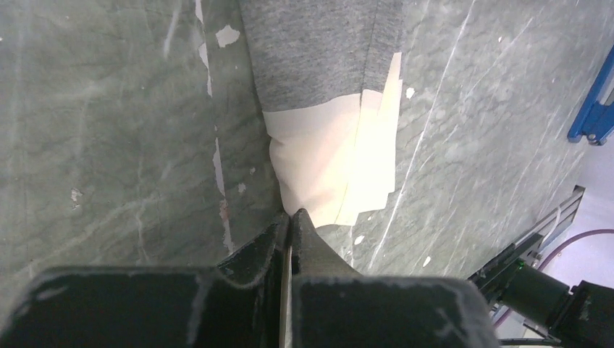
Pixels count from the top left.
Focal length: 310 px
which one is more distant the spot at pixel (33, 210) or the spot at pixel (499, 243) the spot at pixel (499, 243)
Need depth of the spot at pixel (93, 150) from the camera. 99 mm
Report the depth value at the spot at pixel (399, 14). 146 mm
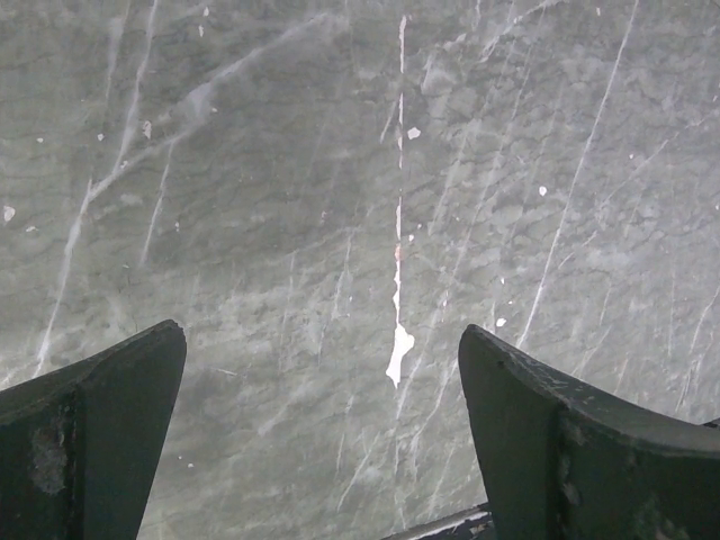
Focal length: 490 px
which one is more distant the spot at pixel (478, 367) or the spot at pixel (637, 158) the spot at pixel (637, 158)
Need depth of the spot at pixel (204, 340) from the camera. 240 mm
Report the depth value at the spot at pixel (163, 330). 131 mm
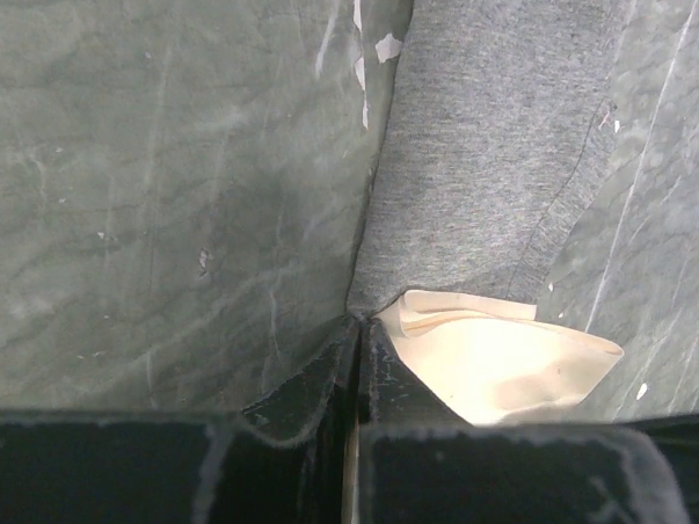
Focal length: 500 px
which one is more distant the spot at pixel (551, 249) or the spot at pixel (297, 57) the spot at pixel (551, 249)
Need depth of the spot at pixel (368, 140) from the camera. 139 mm
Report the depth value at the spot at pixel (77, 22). 99 mm
